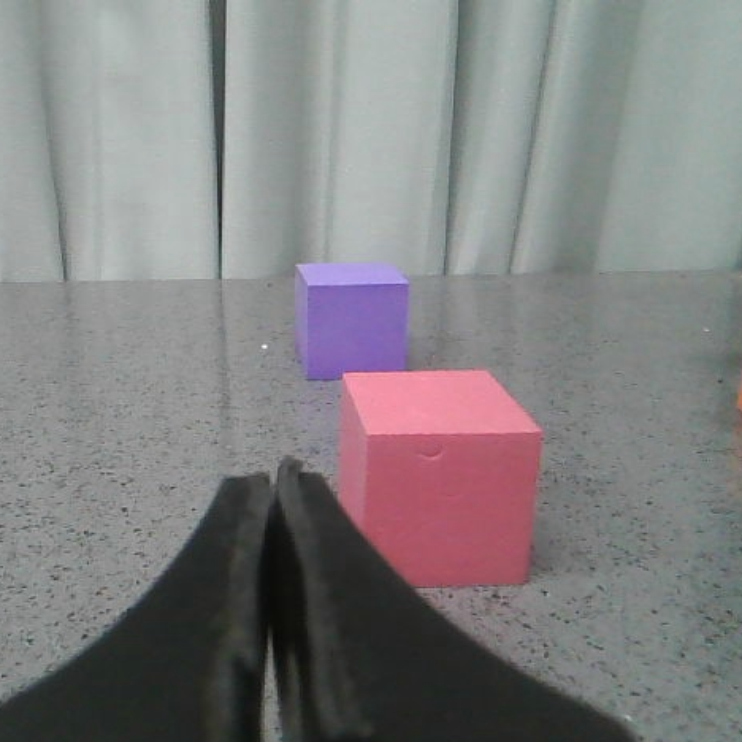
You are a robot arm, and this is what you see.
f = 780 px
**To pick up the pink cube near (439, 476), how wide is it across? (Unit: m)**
0.077 meters

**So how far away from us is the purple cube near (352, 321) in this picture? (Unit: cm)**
46.5 centimeters

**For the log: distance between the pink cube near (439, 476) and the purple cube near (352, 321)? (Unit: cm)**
21.1 centimeters

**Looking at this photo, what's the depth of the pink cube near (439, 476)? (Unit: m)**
0.263 meters

